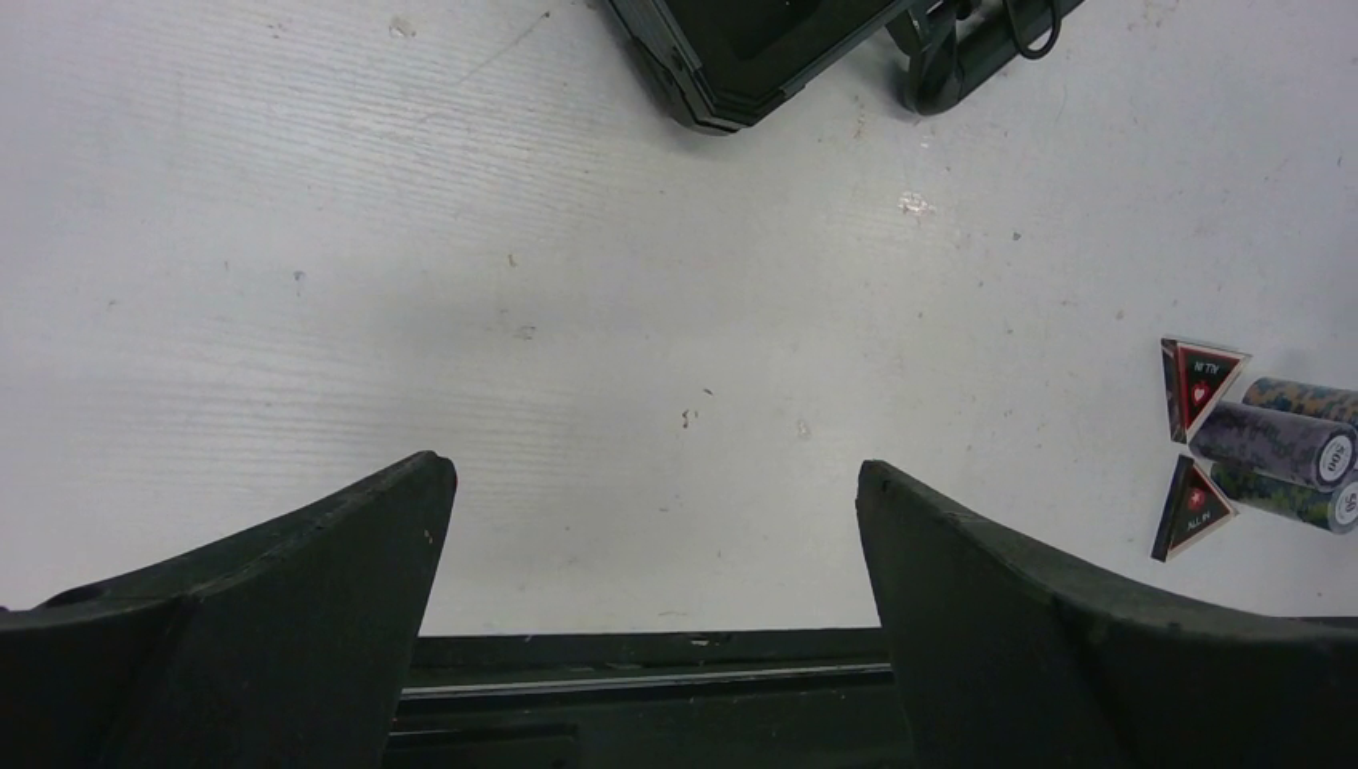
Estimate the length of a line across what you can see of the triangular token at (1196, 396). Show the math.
True span ≈ 5.9 cm
Opposite edges: (1188, 439), (1206, 345)
Span in pixels = √((1206 − 1188)² + (439 − 345)²) = 96 px
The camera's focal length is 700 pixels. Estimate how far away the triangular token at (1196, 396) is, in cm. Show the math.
Distance = focal length × true span ÷ span in pixels = 700 × 5.9 ÷ 96 = 43.0 cm
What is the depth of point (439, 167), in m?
0.265
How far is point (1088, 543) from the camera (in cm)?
43.0
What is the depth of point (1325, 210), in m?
0.436
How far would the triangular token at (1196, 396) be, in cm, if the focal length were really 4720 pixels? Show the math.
Distance = focal length × true span ÷ span in pixels = 4720 × 5.9 ÷ 96 = 290.1 cm
